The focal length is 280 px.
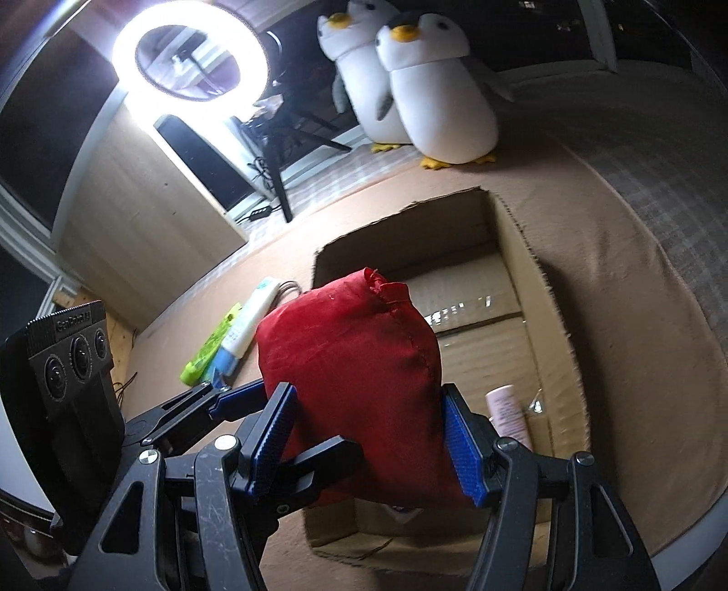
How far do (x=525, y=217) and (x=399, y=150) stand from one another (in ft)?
0.86

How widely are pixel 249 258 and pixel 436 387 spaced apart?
1.485 ft

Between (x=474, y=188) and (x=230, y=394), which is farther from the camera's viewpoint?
(x=474, y=188)

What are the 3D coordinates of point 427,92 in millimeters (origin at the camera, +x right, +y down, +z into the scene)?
(67, -241, 229)

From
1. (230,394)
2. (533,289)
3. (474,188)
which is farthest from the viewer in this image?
(474,188)

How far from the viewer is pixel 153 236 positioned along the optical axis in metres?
0.47

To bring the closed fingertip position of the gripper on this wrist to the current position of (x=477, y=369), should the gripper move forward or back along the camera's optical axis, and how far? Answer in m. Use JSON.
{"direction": "forward", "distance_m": 0.072}

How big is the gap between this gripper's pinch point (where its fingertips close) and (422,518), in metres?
0.13

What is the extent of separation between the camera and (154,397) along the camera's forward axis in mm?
466

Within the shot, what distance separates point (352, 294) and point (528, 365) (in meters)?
0.15

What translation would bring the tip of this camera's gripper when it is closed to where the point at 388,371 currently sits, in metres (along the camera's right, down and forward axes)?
(0.007, -0.016, -0.025)

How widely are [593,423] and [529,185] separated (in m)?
0.25

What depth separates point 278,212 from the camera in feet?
1.65

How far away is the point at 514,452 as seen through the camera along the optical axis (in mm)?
68

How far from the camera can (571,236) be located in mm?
204

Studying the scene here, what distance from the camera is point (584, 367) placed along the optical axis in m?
0.16

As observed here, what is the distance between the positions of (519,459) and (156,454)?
10.9cm

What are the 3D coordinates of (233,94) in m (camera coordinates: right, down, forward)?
(-0.195, -0.327, 0.284)

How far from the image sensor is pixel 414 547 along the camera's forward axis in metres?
0.14

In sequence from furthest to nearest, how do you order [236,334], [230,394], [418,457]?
[236,334], [230,394], [418,457]

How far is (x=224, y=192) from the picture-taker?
0.56 m

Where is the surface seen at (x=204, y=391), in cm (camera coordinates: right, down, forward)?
(-10.1, 4.7, 15.0)

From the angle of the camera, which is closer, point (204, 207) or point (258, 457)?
point (258, 457)

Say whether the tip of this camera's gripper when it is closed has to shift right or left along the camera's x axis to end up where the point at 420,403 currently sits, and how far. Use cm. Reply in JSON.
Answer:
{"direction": "right", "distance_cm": 1.9}

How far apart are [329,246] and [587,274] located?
0.780 ft

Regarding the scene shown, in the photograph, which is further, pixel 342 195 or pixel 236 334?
pixel 342 195

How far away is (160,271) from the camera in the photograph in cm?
53.6
